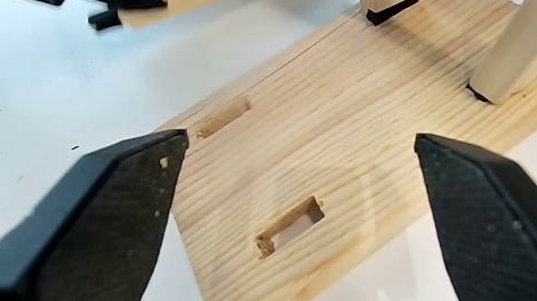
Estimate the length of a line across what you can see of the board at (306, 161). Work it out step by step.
Physical span ≈ 23.2 cm
Opposite edges: (187, 252), (513, 4)
Span in the image = √((513 - 187)² + (252 - 4)²) = 410 px
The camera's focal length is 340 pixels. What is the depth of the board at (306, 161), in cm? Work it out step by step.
Depth = focal length · physical span / span in the image = 340 · 23.2 / 410 = 19.2 cm
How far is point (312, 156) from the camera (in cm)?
18.4
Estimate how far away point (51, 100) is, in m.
0.30
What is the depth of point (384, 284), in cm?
16.2
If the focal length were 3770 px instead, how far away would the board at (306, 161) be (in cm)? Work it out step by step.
Depth = focal length · physical span / span in the image = 3770 · 23.2 / 410 = 213.3 cm
